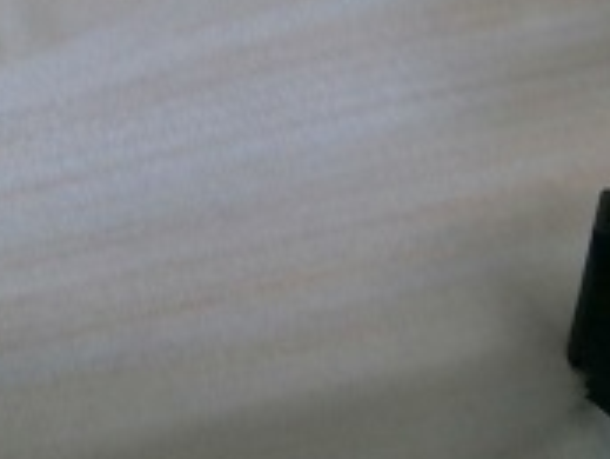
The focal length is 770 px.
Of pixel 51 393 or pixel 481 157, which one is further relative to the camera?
pixel 481 157

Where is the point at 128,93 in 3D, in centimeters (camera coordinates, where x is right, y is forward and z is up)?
(-2.5, 10.8, 2.0)

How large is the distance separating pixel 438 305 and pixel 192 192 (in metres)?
0.036

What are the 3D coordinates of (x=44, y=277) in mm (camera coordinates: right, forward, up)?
(-34, 98, -7)

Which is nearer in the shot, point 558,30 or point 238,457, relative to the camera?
point 238,457

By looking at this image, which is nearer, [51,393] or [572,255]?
[51,393]

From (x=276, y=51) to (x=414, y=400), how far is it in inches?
2.04

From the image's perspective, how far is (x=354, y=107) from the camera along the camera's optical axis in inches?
4.49

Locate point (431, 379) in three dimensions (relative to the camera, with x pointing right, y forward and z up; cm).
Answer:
(1.5, 10.5, -1.9)

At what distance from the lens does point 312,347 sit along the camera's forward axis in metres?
0.103

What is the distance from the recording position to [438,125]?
116 mm

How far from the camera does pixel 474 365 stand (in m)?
0.107

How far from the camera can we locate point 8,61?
0.345 feet

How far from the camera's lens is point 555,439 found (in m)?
0.107

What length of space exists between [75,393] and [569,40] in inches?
3.50

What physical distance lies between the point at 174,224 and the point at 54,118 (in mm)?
23

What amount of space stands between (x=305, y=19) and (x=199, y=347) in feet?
0.170

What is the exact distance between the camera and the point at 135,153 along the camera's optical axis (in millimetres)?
105

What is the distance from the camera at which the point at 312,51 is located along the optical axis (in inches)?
4.54

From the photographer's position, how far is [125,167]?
0.104 m
